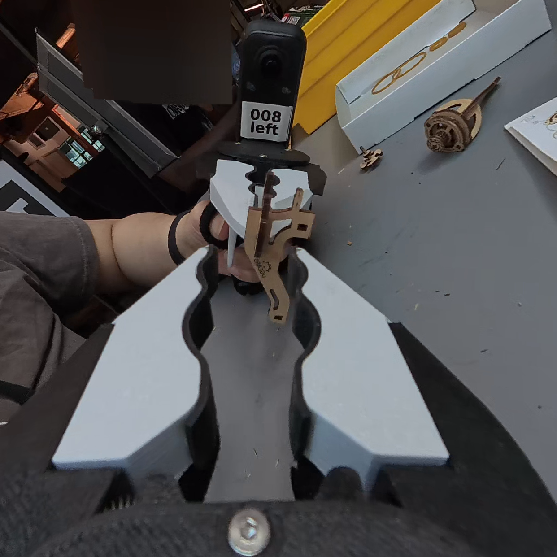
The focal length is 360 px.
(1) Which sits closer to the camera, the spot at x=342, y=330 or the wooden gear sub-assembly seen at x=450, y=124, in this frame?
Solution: spot at x=342, y=330
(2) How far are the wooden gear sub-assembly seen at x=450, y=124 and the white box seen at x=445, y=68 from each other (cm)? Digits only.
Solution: 10.2
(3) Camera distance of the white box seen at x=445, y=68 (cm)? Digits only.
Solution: 31.6
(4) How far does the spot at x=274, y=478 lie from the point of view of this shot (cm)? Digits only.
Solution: 17.4
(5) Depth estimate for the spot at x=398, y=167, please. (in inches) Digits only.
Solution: 12.0
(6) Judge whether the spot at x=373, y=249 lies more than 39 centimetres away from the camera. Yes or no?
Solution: No
